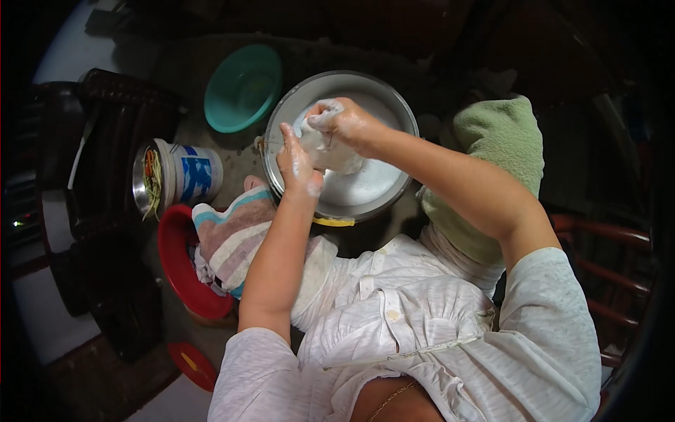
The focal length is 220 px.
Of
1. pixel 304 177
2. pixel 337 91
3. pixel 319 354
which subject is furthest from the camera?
pixel 337 91

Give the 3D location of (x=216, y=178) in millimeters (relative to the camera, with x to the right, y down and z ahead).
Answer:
(-504, -146, 807)

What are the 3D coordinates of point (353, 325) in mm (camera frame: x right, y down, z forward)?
(22, 137, 238)

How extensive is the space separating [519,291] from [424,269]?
0.19 metres

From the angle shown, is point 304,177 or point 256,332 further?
point 304,177

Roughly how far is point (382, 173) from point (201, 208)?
41.1 centimetres

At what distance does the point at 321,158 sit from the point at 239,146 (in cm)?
64.0

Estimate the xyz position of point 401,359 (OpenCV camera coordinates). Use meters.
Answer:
(0.069, 0.155, 0.184)

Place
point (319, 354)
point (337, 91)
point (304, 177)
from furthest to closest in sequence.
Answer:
1. point (337, 91)
2. point (304, 177)
3. point (319, 354)

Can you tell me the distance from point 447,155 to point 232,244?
13.98 inches

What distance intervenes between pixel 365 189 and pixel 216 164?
669 millimetres

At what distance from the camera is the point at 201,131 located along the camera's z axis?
0.87m

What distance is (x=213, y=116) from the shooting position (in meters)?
0.72

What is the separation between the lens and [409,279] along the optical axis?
0.30 meters

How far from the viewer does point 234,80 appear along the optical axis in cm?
71.9

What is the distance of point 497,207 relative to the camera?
194 mm

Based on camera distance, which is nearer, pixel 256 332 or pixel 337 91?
pixel 256 332

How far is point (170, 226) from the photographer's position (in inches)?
23.03

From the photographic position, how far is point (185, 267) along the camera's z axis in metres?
0.63

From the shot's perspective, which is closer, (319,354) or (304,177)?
(319,354)

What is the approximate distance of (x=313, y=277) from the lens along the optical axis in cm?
40.2

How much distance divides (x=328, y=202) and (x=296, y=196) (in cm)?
22.9

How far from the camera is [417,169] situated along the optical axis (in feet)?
0.82
